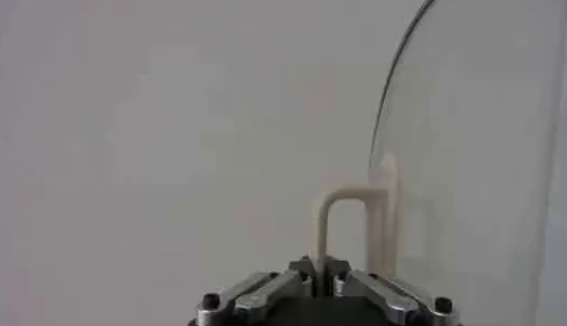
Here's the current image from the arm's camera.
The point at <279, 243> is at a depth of 57.1 cm.
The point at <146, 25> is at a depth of 55.3 cm.
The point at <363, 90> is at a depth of 52.4 cm.
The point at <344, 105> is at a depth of 53.0 cm.
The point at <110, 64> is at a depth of 56.8 cm.
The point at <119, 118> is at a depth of 57.8 cm.
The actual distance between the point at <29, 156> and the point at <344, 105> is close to 52.8 cm.
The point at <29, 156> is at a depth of 60.9 cm.
